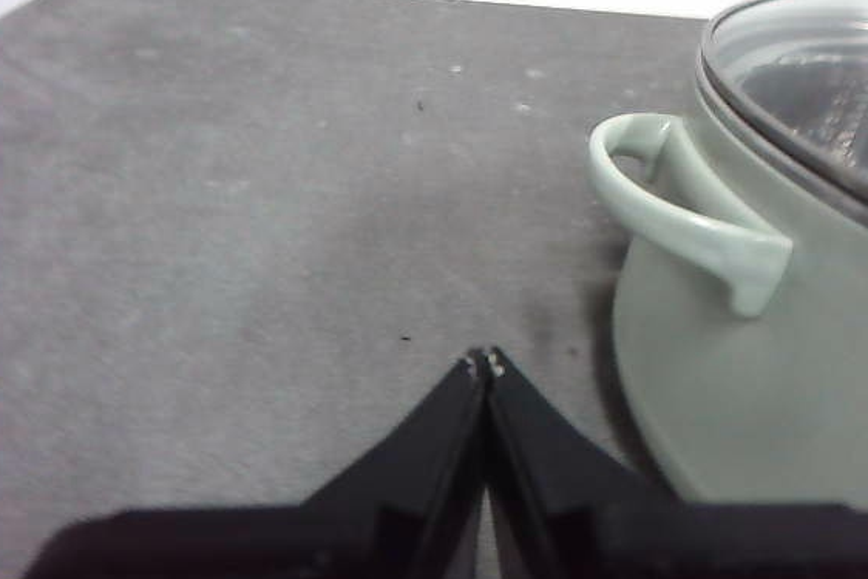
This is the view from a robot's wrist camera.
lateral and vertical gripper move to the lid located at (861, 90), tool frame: Right: 0.162 m, up: 0.022 m.
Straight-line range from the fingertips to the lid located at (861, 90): 0.251 m.
